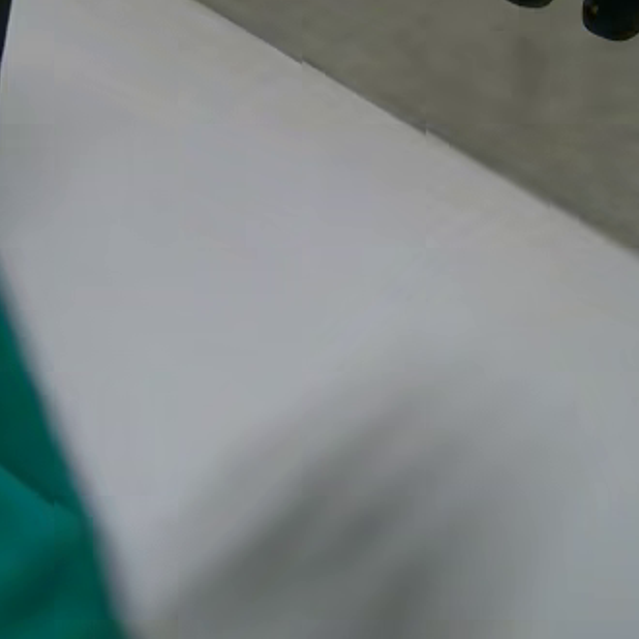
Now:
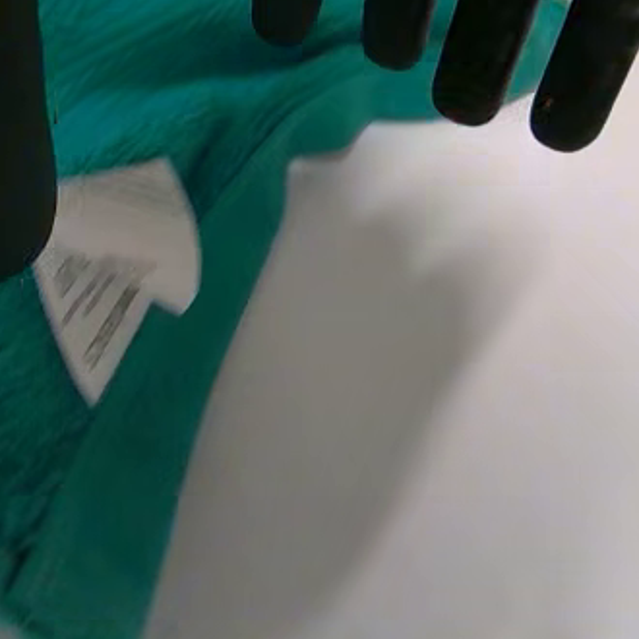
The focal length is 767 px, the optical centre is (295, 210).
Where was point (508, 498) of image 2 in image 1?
out of view
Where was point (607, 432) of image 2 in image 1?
out of view
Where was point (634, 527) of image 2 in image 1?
out of view
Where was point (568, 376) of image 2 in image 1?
out of view
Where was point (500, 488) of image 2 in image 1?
out of view
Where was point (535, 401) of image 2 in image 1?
out of view
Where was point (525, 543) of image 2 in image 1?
out of view
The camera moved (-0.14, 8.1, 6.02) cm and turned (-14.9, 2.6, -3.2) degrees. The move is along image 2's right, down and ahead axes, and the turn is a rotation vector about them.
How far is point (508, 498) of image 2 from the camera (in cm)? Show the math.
Same point in image 1: out of view, so can't triangulate
Estimated depth ≈ 16.5 cm
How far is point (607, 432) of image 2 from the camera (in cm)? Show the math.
Same point in image 1: out of view, so can't triangulate
Estimated depth ≈ 18.9 cm
